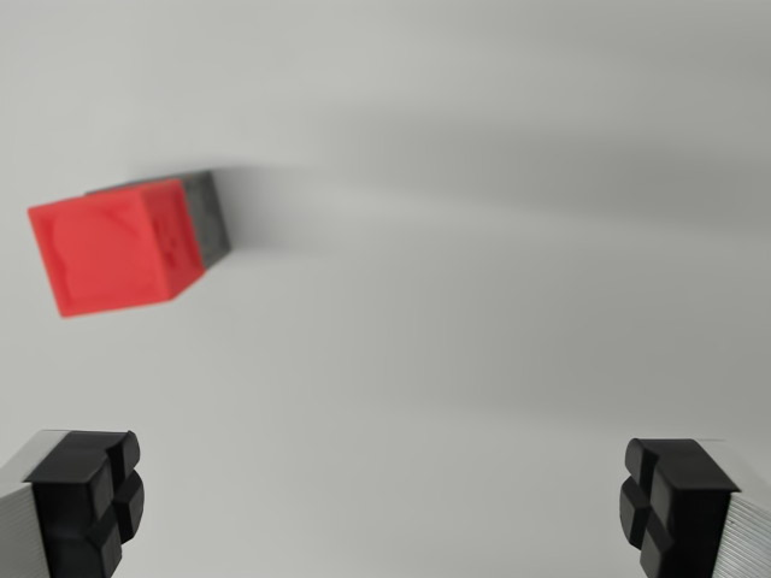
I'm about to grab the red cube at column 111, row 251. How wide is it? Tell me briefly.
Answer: Maybe 2.9 in.
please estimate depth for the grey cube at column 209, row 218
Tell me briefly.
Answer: Estimated at 14.4 in.
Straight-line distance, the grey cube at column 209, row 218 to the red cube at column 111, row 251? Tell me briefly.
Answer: Estimated: 3.3 in.
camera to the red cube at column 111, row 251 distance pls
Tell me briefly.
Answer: That's 11.3 in.
